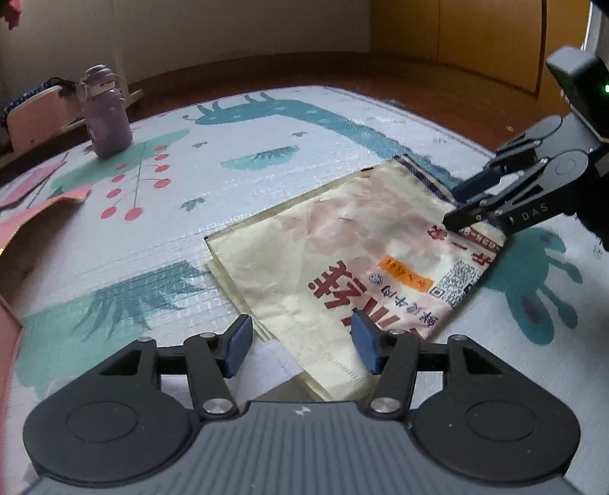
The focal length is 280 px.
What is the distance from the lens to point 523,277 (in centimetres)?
18.3

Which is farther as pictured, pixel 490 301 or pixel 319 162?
pixel 319 162

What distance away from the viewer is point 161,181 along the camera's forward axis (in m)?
0.321

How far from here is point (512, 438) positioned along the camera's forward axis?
1.49 inches

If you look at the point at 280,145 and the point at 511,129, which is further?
the point at 511,129

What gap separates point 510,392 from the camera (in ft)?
0.173

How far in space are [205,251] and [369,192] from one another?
15.0 cm

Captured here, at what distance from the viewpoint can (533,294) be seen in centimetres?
16.9

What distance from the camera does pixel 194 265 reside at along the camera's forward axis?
0.684 feet

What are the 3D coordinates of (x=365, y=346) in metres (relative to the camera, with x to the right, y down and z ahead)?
(0.028, 0.040, 0.116)

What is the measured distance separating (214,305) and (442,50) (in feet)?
4.550

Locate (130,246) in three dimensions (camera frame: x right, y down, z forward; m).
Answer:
(-0.158, -0.006, 0.229)

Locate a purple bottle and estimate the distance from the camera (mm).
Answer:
(106, 114), 388 mm

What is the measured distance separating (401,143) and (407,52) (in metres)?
1.186

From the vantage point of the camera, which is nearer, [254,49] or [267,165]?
[267,165]

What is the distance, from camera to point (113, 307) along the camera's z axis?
0.178 m

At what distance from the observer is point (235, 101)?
632 mm

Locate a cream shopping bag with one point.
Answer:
(342, 236)

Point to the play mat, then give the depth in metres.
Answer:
(266, 144), 0.383 metres

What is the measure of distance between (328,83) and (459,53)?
0.672m
